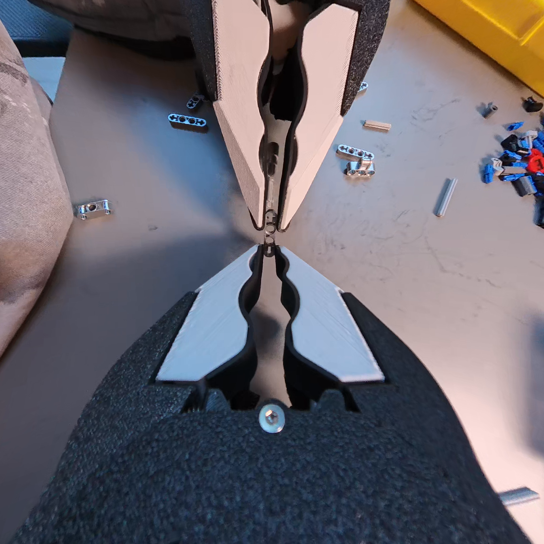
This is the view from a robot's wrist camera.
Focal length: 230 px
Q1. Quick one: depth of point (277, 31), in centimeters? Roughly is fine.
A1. 12 cm or so.

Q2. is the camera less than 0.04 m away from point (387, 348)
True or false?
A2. False.

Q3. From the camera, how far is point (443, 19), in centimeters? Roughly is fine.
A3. Estimated at 24 cm.

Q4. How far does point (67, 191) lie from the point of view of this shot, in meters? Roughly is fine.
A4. 0.17 m.

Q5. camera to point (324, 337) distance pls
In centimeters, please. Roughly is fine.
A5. 8 cm or so.

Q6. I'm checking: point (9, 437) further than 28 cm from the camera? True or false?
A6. False.

